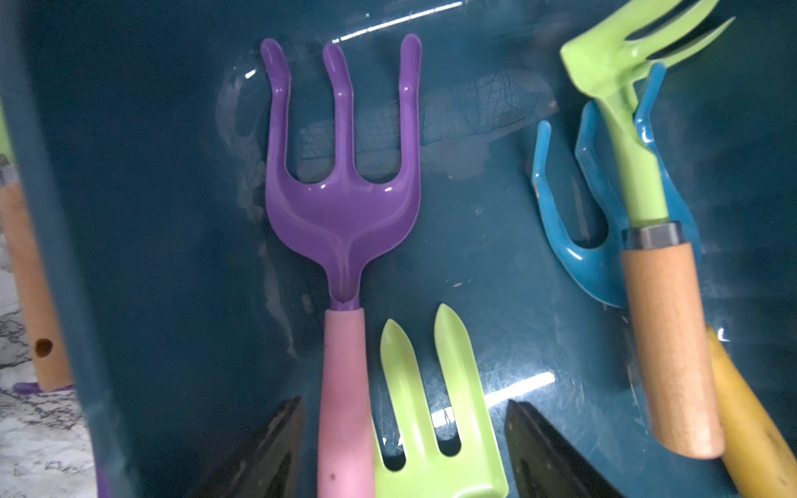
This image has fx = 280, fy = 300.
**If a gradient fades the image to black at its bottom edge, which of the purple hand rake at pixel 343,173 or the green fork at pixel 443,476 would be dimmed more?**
the green fork

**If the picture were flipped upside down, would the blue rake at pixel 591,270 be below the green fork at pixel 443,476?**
yes

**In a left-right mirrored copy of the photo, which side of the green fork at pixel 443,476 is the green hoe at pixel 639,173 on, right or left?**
left

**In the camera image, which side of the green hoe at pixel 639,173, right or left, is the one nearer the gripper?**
left

